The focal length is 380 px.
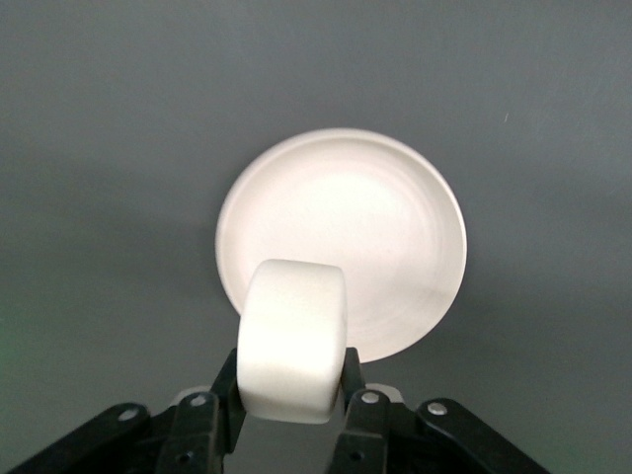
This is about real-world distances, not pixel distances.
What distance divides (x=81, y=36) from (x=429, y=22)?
0.260 m

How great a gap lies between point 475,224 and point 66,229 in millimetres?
356

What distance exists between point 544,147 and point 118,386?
452 mm

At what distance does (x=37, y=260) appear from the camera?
0.349m

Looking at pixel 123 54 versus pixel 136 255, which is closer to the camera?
pixel 123 54

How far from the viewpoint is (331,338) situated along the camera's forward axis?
5.21 inches

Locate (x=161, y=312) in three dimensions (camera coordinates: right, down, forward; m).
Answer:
(-0.149, 0.067, 0.360)

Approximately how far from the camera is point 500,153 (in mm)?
301

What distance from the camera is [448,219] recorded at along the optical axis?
30.4 centimetres

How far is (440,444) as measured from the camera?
101 mm

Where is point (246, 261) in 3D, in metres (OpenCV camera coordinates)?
(-0.061, 0.017, 0.323)

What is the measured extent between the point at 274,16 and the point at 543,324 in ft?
1.128

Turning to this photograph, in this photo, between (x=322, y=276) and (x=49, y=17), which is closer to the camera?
(x=322, y=276)

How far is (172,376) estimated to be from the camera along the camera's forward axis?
1.252 ft

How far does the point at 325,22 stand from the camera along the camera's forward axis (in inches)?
10.94

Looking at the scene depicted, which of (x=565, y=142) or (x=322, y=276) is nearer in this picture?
(x=322, y=276)

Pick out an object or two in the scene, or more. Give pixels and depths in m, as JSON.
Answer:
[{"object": "off-white bun", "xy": [293, 341], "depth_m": 0.131}]

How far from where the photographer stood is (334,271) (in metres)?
0.152
